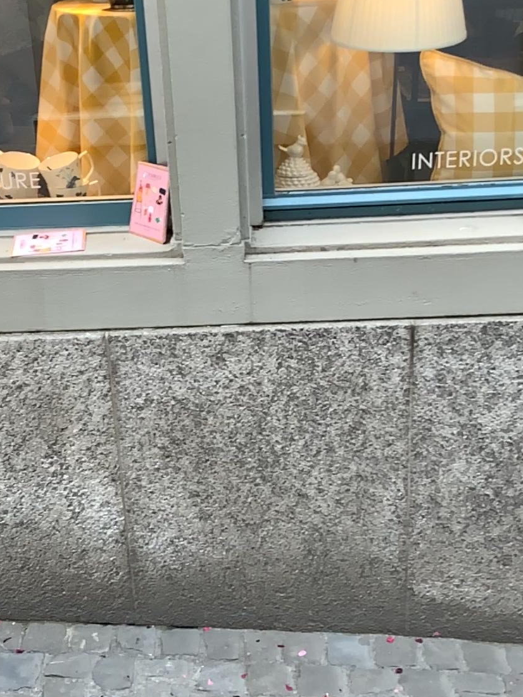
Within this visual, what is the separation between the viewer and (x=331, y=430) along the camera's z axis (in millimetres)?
2090

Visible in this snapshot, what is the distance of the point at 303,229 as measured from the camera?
2006 millimetres

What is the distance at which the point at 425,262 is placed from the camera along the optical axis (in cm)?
197

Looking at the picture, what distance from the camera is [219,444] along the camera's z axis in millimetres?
2101

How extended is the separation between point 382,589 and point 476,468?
0.36m

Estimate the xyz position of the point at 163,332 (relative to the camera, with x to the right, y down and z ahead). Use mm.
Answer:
(-199, -32, 2003)

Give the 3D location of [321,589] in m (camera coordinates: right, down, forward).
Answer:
(0.14, 0.54, 2.25)

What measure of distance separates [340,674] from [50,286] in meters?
1.04

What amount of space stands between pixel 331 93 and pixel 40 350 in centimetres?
88

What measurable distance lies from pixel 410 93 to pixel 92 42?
31.2 inches

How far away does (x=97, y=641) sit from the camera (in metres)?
2.21

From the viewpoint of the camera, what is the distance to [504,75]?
213 centimetres

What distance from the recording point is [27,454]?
6.90 feet

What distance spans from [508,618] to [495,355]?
657 millimetres

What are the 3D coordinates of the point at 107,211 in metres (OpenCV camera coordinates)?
(-0.33, -0.29, 2.08)

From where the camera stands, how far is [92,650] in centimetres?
218

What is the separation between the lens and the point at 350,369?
2.04 metres
